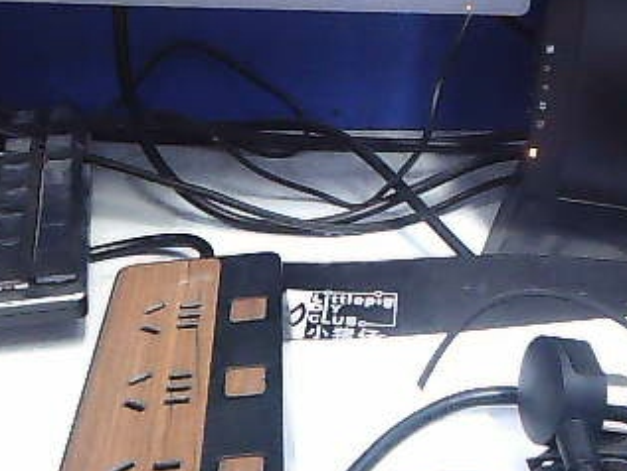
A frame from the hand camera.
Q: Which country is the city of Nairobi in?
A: Kenya
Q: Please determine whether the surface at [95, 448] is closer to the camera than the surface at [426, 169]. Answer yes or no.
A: yes
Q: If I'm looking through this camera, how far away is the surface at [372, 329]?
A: roughly 39cm
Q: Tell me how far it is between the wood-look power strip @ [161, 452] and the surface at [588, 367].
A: roughly 14cm
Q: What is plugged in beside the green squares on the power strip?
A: The squares are brown, and nothing is plugged in beside them.
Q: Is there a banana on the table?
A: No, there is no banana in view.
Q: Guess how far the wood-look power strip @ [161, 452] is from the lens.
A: roughly 28cm
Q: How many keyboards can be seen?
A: One
